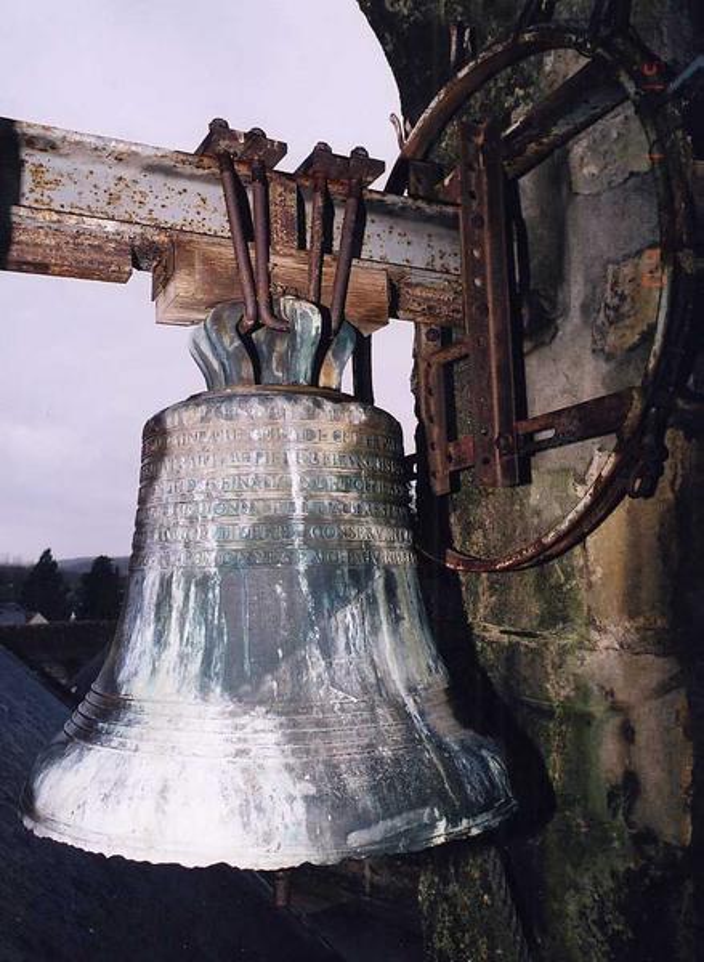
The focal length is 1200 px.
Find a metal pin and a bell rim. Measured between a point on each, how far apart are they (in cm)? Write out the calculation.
Metal pin: pixel (239, 241), depth ≈ 163.9 cm
Bell rim: pixel (270, 858), depth ≈ 135.6 cm
Gap across the image ≈ 75.7 cm
Depth gap = 163.9 - 135.6 = 28.3 cm
Distance = √(gap across the image² + depth gap²) = √(75.7² + 28.3²) = 80.8 cm
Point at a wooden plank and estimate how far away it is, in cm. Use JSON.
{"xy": [220, 282], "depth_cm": 171.6}
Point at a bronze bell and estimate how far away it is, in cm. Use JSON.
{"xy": [268, 640], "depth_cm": 151.2}
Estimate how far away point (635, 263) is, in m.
1.939
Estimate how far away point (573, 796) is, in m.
1.952
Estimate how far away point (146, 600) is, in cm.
160.4
